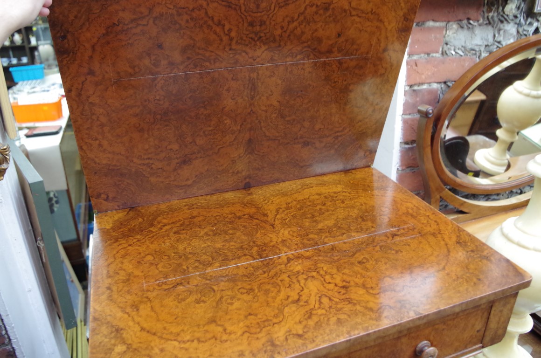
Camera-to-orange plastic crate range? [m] Approximately 3.92 m.
